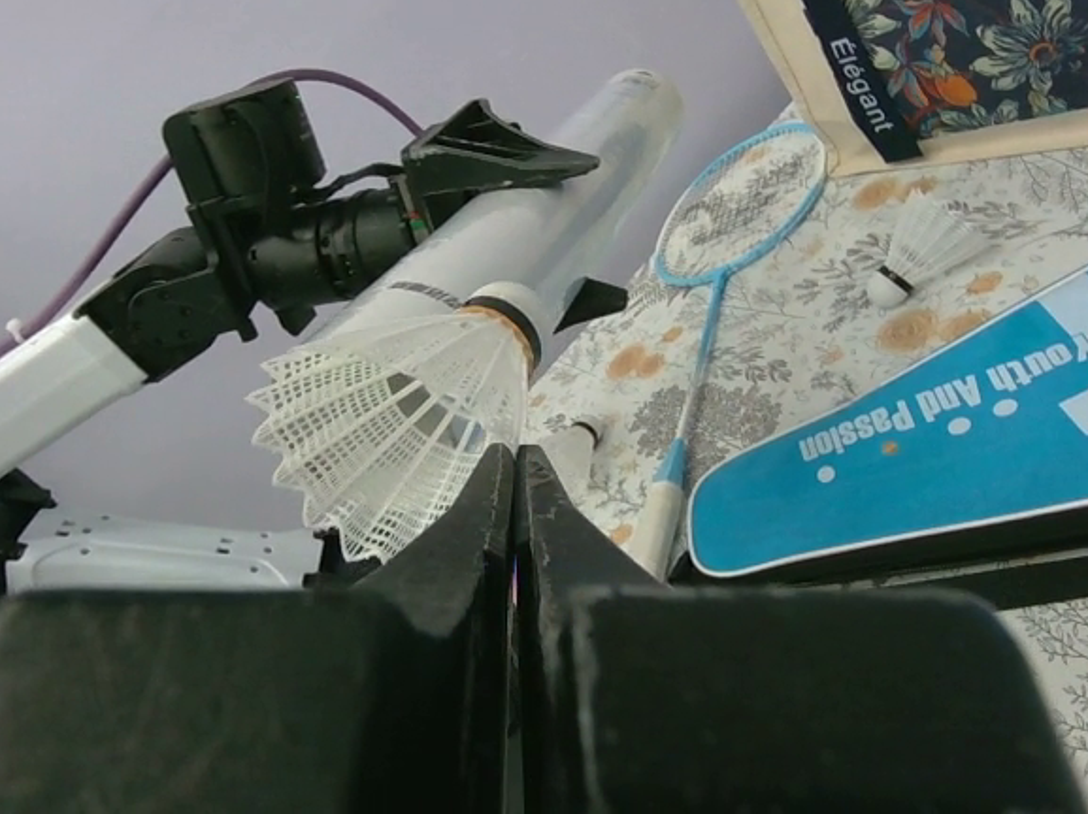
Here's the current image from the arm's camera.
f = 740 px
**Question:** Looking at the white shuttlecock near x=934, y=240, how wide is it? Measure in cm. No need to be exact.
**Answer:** 4

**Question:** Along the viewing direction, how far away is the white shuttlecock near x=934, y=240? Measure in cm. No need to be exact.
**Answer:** 48

